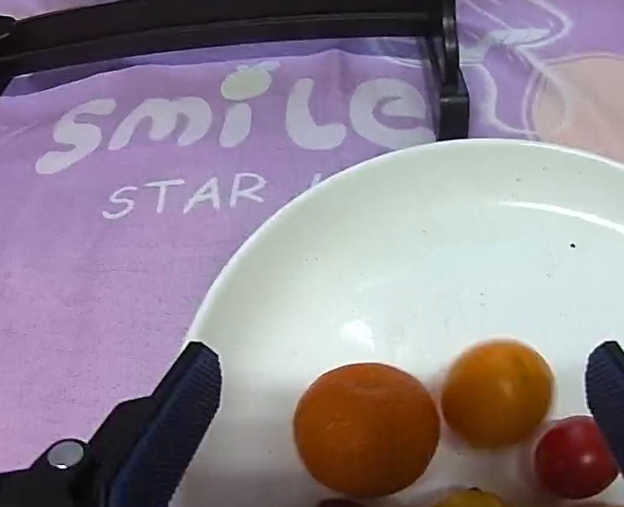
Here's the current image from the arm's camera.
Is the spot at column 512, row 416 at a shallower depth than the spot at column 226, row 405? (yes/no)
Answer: Yes.
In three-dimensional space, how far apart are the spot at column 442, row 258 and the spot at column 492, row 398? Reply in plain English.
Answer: 0.080 m or so.
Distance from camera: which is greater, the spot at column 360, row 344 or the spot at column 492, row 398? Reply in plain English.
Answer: I'd go with the spot at column 360, row 344.
